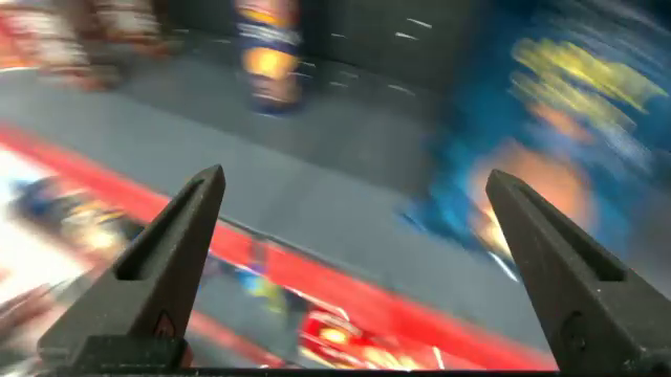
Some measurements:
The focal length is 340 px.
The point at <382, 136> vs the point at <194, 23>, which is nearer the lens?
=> The point at <382, 136>
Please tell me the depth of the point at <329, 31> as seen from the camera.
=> 47.4 centimetres
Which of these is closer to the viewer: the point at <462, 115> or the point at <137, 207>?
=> The point at <462, 115>
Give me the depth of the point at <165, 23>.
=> 58.9 centimetres
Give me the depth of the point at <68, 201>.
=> 41.4 centimetres
